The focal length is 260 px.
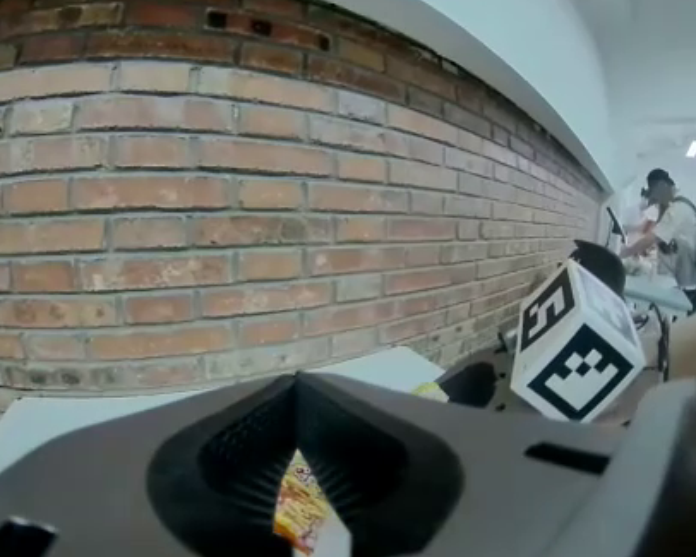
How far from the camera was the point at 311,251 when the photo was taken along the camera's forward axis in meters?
0.448

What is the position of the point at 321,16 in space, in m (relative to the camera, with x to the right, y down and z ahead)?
(-0.024, -0.485, 0.342)

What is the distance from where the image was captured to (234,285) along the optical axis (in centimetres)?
38.7

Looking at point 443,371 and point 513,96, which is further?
point 513,96

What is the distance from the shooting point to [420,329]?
0.677 meters

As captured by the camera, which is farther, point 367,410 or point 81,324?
point 81,324

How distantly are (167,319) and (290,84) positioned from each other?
0.436m

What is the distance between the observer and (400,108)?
0.486 meters

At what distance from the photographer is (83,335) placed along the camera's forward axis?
26.8 cm

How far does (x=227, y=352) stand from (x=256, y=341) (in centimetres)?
5.4

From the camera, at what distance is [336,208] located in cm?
45.6

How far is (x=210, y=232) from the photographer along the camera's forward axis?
34.6 centimetres

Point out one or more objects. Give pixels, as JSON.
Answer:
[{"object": "orange packet", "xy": [300, 506]}]

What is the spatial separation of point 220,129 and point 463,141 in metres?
0.601

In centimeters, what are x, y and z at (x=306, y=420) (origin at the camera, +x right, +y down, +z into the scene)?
(-1.5, 5.9, 10.1)

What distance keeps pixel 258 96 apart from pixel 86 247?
0.351 metres

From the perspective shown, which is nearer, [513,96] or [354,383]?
[354,383]

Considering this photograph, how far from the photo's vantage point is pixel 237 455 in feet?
0.227
